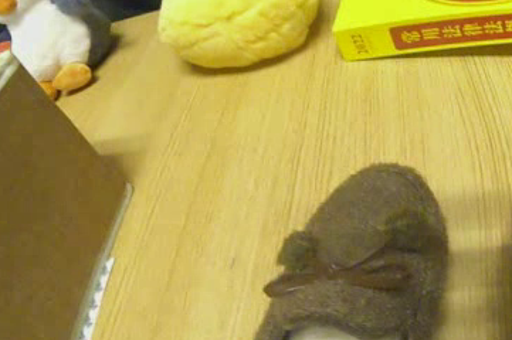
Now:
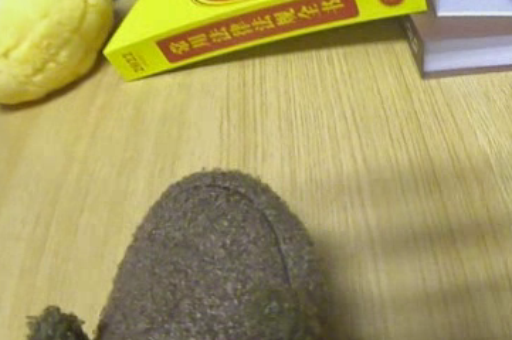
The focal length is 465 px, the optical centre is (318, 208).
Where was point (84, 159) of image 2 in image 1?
[320, 129]
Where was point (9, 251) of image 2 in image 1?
[240, 209]
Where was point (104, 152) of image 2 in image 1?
[342, 124]
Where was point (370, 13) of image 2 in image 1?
out of view
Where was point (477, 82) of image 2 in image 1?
out of view
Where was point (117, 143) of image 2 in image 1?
[355, 118]
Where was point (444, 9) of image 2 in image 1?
out of view
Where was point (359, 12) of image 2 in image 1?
out of view
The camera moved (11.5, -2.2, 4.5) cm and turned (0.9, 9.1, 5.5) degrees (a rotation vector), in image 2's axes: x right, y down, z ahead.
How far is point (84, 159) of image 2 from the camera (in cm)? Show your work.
In image 1: (320, 129)
Lens distortion: too large to triangulate
Estimated depth ~ 32.3 cm
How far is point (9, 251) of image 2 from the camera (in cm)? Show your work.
In image 1: (240, 209)
Lens distortion: too large to triangulate
Estimated depth ~ 28.6 cm
